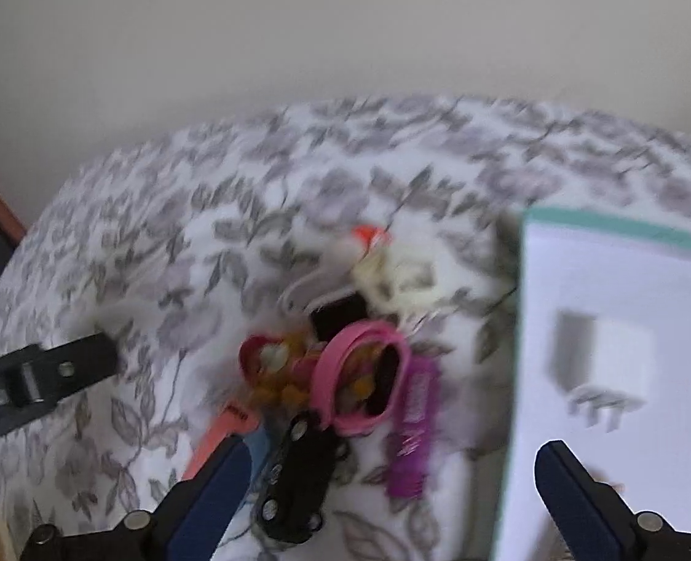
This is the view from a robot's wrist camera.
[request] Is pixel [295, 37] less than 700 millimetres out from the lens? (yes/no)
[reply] yes
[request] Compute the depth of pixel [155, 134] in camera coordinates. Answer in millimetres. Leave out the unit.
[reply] 576
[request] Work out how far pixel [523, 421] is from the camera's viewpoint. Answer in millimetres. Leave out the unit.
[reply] 174
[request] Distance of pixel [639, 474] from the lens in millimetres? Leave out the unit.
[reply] 135
